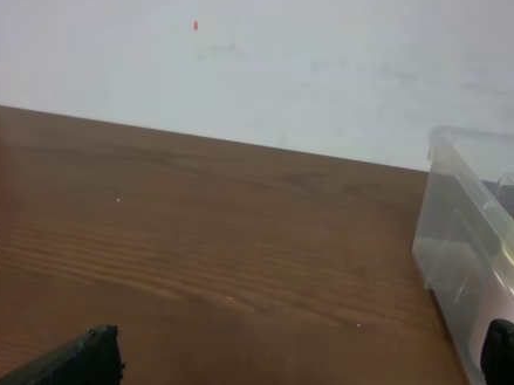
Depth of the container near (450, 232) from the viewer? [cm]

approximately 31.6cm

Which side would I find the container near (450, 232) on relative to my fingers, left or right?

right

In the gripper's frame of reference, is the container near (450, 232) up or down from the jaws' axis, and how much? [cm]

down by 8.5cm

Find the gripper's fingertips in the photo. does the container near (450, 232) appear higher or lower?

higher

